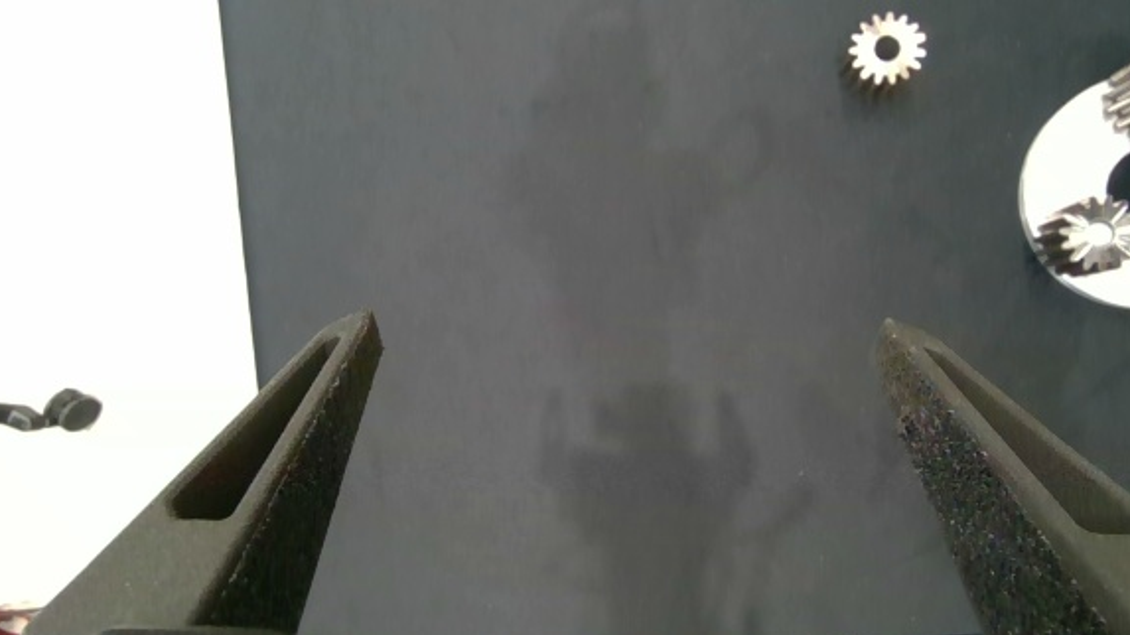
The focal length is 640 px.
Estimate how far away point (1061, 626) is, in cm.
7.4
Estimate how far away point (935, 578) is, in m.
0.391
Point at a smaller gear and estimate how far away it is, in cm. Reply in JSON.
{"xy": [886, 50], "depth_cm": 37.8}
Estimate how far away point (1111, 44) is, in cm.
38.1
